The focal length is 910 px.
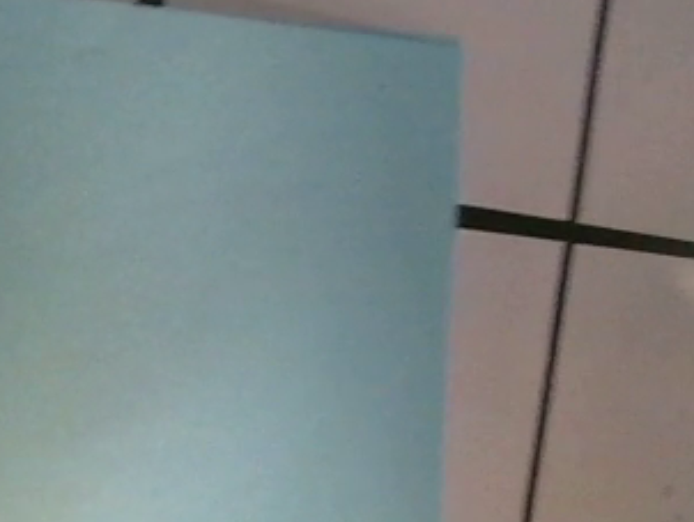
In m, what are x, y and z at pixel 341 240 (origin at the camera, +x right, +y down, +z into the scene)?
(-0.001, -0.003, 0.134)

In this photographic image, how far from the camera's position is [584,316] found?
187 mm

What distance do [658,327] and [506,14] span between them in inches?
3.55

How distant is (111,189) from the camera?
4.13 inches

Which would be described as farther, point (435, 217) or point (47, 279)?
point (435, 217)

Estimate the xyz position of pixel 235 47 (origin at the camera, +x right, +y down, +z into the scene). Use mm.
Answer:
(-14, -27, 116)

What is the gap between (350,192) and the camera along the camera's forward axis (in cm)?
13.4

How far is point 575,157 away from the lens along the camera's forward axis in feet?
0.581

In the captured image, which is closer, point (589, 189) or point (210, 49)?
point (210, 49)

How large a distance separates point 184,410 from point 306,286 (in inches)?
1.01

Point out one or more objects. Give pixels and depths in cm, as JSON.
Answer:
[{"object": "paper", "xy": [150, 364], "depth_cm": 11.2}]

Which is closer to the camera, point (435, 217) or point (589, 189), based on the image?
point (435, 217)

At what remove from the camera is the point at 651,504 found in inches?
8.76

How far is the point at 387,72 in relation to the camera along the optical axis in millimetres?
137

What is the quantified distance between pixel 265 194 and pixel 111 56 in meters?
0.029

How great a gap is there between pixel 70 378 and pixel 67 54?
0.037 m

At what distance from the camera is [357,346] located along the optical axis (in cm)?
13.9

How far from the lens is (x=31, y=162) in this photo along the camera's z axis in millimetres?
97
